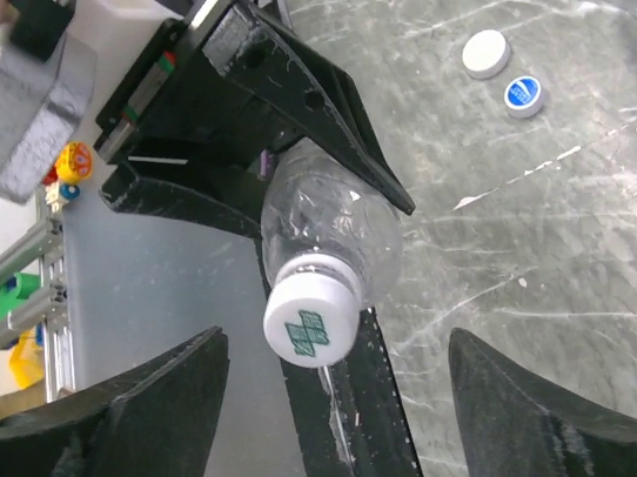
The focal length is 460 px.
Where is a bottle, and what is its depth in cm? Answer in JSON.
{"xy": [330, 229], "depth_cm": 17.3}
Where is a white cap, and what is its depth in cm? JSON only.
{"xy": [488, 49], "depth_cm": 40.7}
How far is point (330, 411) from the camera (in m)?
0.438
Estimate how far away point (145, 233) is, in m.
0.638
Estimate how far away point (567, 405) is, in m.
0.082
